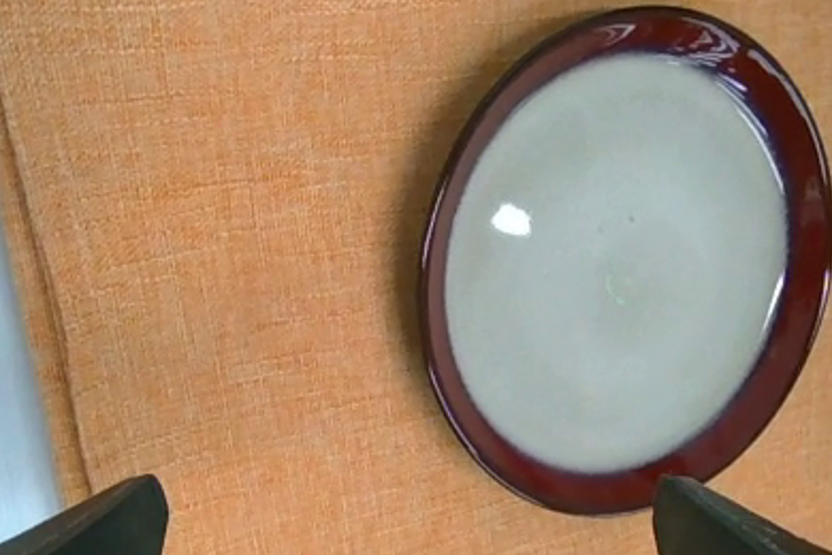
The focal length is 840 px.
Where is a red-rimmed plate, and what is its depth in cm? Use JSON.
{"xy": [626, 272], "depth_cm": 34.5}
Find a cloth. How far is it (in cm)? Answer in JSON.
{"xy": [246, 62], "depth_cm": 27.1}
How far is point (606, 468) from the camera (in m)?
0.363
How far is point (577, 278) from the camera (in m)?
0.336
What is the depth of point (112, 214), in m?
0.263
